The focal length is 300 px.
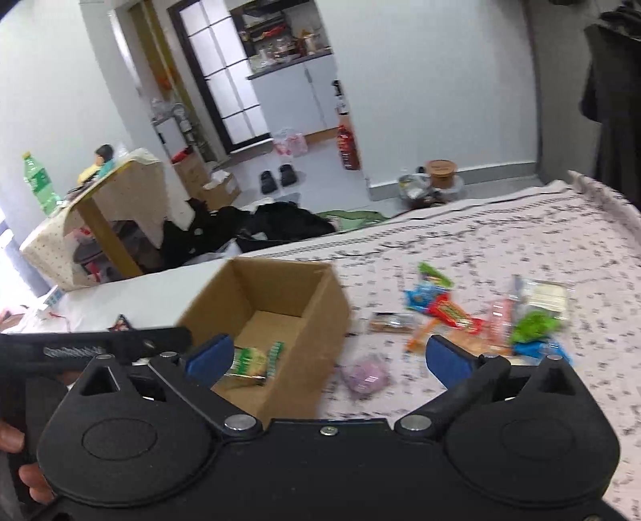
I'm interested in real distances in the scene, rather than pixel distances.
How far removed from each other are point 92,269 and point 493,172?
83.12 inches

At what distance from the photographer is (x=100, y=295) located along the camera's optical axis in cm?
65.6

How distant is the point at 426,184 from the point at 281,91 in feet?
5.52

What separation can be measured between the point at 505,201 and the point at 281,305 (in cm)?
40.6

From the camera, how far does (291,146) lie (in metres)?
2.32

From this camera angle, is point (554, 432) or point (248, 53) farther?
point (248, 53)

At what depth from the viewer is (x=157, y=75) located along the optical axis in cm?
235.7

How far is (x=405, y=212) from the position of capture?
4.355 ft

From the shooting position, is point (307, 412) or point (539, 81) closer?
point (307, 412)

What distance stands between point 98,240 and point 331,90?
82.07 inches

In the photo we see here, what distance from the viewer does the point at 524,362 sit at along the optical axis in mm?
248

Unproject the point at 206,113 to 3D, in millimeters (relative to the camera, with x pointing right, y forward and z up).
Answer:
(-1330, 2763, 1641)

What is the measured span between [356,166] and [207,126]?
6.727 ft

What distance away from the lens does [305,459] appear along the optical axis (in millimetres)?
47

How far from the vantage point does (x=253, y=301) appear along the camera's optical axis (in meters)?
0.42

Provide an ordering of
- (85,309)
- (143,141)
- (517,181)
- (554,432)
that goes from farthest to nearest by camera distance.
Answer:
(143,141)
(517,181)
(85,309)
(554,432)

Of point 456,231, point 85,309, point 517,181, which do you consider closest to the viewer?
point 456,231

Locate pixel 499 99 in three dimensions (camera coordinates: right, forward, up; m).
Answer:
(0.794, 1.067, 0.768)

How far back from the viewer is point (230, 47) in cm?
230.9

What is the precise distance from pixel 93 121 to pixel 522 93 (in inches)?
87.88

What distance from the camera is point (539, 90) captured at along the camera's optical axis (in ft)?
3.17

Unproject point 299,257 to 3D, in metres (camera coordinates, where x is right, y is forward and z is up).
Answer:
(-0.050, 0.511, 0.013)
